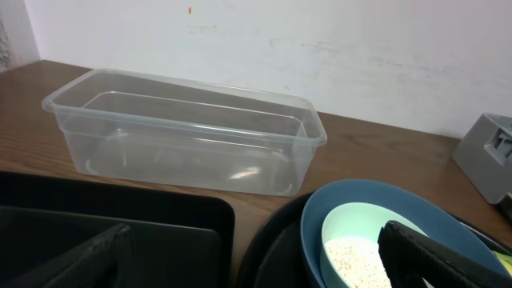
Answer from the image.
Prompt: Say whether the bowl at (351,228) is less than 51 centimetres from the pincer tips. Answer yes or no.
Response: Yes

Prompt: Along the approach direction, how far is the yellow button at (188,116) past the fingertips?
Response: No yellow button in view

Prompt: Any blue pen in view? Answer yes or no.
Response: No

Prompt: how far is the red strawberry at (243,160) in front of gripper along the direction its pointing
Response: Red strawberry not visible

